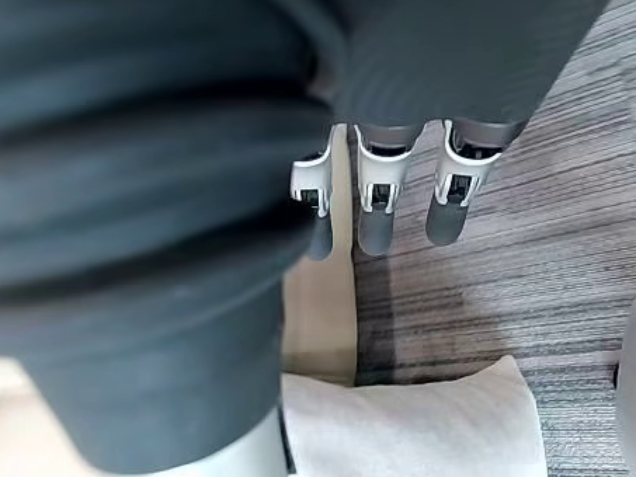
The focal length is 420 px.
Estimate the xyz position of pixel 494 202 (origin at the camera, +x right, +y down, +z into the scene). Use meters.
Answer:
(0.240, -0.048, 0.568)

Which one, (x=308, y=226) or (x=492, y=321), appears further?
(x=492, y=321)

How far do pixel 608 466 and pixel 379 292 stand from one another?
1.160ft

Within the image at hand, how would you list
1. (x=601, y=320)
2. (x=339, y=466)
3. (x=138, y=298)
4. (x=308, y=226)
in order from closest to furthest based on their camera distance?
1. (x=138, y=298)
2. (x=308, y=226)
3. (x=339, y=466)
4. (x=601, y=320)

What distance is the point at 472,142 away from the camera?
0.12 m

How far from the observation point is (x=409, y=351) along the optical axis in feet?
1.95

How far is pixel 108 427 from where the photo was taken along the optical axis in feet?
0.20

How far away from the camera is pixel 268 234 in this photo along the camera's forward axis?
6.5 centimetres

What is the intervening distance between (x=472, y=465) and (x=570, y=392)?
0.18 m

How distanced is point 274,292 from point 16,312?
0.112ft

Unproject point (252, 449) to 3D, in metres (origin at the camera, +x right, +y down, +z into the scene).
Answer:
(-0.011, 0.036, 0.070)

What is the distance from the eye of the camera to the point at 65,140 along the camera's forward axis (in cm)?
4.7

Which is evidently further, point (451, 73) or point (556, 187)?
point (556, 187)

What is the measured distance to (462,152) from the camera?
132 millimetres

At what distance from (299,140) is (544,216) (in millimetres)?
548

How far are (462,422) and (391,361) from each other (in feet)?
0.69

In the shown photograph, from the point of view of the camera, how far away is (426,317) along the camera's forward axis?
58.9cm

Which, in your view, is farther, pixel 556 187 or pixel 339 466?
pixel 556 187

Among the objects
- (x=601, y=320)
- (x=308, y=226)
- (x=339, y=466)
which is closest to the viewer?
(x=308, y=226)

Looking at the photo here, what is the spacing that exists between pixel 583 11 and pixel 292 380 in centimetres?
33.5

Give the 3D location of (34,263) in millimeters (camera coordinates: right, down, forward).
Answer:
(-34, 3, 53)

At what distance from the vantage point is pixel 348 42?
0.07 metres

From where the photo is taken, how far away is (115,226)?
0.05 m
